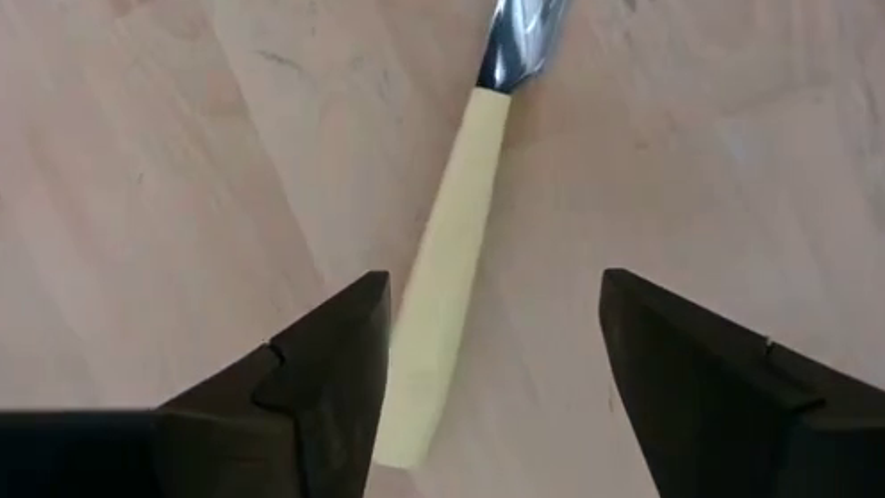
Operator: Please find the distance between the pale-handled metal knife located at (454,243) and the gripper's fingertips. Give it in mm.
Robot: The straight-line distance between the gripper tips and the pale-handled metal knife located at (454,243) is 36 millimetres.
